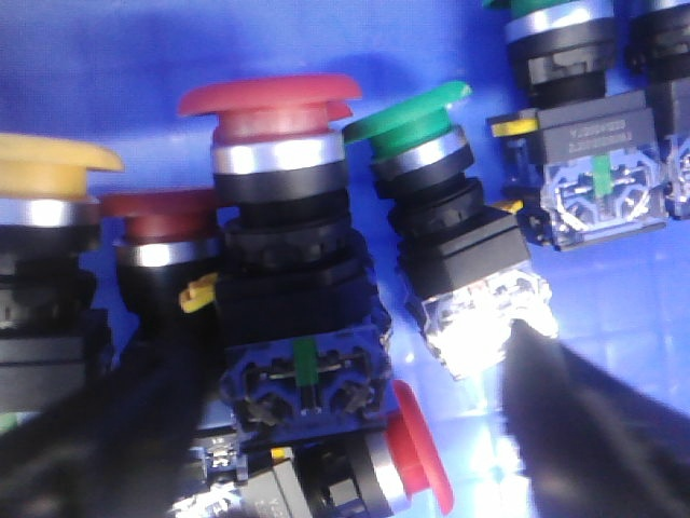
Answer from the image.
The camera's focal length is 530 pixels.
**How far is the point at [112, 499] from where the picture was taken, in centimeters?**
Estimated at 7.6 centimeters.

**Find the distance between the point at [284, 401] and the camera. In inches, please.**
Around 4.5 inches.

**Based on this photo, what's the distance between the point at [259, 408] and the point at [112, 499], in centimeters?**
Somewhere around 4.0 centimeters.

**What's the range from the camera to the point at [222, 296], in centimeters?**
Around 10.8 centimeters.

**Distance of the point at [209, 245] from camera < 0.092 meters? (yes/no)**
no

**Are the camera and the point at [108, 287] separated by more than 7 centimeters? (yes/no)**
yes

